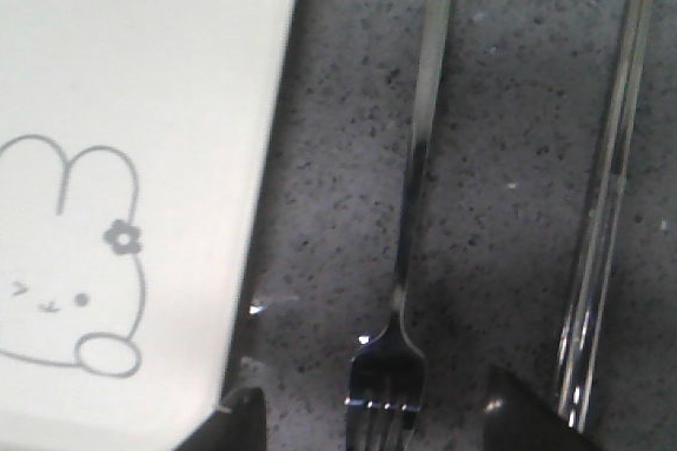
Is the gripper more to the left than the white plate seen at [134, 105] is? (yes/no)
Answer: no
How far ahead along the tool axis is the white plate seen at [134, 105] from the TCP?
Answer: ~0.092 metres
